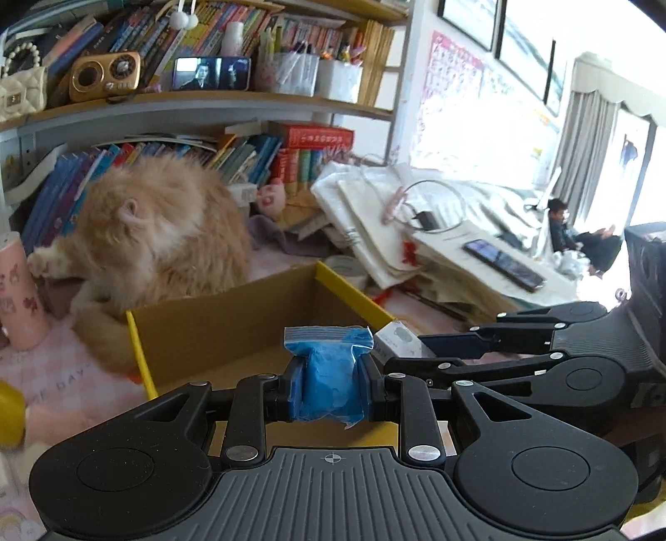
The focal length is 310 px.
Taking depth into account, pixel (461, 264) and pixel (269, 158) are 498 mm apart.
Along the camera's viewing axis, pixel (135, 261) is 323 mm out.
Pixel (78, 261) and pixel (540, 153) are 3062 mm apart.
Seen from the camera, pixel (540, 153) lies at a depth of 2138 mm.
